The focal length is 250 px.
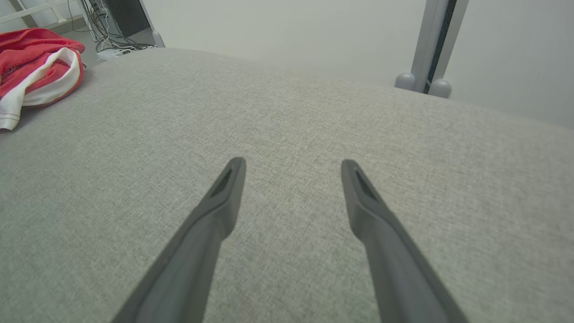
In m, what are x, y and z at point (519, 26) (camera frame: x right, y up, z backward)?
(0.370, 0.214, -0.347)

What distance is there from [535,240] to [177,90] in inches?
12.94

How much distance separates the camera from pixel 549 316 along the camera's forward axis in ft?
0.295

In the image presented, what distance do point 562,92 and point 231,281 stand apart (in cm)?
57.1

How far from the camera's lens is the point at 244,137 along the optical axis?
0.200 m

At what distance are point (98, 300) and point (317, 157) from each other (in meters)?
0.145

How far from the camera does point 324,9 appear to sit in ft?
1.709

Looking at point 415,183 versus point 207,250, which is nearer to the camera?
point 207,250

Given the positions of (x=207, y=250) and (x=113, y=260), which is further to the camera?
(x=113, y=260)

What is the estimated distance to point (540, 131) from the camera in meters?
0.183

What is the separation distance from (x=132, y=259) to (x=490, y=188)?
0.685 ft

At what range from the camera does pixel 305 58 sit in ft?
2.083

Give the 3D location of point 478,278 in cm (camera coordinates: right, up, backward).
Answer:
(8.5, -5.3, -10.4)

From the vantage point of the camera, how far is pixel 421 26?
1.413 feet

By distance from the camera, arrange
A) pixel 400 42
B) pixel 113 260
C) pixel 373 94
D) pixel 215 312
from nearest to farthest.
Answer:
1. pixel 215 312
2. pixel 113 260
3. pixel 373 94
4. pixel 400 42

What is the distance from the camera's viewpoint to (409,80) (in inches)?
19.80

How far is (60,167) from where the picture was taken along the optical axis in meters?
0.203

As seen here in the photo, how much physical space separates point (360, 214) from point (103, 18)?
223.1 cm

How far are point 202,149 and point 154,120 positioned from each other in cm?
8.0

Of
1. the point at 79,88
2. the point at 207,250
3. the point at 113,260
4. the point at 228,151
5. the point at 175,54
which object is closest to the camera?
the point at 207,250

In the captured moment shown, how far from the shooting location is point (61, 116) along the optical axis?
27.3cm

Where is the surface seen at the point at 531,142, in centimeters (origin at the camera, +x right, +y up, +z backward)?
(18.7, 1.4, -17.2)
